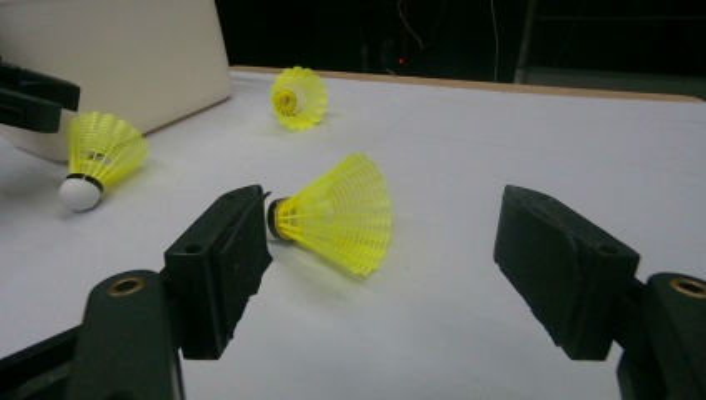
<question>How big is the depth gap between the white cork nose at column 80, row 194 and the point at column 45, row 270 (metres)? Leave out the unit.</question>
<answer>0.048</answer>
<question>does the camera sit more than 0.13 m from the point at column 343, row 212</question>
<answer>yes</answer>
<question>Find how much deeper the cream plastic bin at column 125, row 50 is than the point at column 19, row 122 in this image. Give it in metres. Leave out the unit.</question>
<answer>0.119</answer>
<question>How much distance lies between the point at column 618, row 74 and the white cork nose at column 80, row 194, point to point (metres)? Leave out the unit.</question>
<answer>1.616</answer>
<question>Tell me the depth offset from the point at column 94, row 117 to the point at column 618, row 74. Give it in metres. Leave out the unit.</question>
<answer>0.995</answer>
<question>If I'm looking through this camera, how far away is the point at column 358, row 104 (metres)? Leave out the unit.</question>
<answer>0.441</answer>
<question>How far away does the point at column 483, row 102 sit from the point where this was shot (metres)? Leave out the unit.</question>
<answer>0.405</answer>
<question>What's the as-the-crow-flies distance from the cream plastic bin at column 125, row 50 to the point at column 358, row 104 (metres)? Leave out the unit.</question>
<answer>0.251</answer>
